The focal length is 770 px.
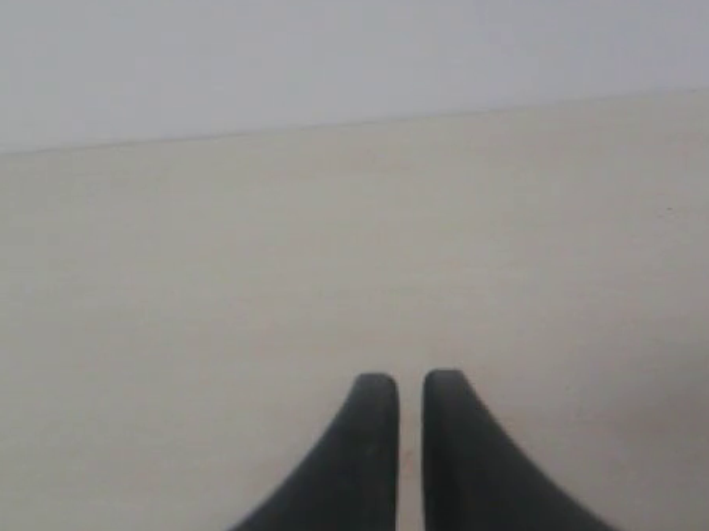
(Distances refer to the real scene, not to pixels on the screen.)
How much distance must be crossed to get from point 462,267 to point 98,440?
22.5 centimetres

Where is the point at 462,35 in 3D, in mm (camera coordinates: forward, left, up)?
(638, -90, 192)

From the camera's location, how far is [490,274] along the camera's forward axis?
0.466 meters

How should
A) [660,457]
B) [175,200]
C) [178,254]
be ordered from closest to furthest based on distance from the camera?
[660,457] → [178,254] → [175,200]

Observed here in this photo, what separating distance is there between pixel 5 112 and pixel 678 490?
63.3 centimetres

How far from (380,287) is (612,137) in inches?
10.01

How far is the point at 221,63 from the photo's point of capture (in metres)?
0.668

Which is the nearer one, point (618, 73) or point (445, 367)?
point (445, 367)

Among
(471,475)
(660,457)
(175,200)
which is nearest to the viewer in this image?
(471,475)

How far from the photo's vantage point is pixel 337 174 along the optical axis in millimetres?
611

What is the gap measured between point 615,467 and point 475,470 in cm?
27.4

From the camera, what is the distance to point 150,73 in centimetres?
67.9

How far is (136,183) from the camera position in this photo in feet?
2.124

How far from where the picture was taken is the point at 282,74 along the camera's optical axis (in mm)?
670

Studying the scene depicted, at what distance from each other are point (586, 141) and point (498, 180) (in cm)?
9.3

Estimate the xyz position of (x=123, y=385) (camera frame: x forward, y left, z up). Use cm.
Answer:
(43.1, 12.3, -6.4)

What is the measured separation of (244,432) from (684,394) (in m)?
0.212

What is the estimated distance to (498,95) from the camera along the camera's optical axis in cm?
66.8

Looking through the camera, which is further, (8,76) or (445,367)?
(8,76)

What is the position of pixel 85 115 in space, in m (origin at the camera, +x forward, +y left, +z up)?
(0.707, 0.236, 0.133)

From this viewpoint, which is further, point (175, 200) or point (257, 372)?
point (175, 200)

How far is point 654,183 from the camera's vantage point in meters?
0.532

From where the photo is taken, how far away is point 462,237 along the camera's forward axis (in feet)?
1.664
